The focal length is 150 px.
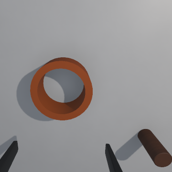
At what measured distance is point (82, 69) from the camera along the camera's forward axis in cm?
22.9

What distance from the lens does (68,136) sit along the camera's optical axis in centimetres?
31.7

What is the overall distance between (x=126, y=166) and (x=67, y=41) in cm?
29.2

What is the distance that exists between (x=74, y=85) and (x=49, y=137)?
0.127 m

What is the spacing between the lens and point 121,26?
0.262 m

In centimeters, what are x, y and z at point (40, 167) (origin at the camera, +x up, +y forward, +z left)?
(-18.5, 33.7, 10.3)

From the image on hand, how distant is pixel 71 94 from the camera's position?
11.43 inches

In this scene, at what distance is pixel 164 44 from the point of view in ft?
0.904

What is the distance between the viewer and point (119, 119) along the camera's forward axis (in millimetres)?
312

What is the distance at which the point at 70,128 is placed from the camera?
0.312 metres

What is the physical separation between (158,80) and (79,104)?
15.1cm

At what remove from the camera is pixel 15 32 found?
250 mm

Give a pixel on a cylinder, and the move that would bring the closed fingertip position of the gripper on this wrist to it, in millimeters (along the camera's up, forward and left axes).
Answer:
(155, 148), offset (-52, 141, -133)

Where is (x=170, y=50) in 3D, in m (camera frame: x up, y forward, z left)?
(0.059, 0.280, -0.140)
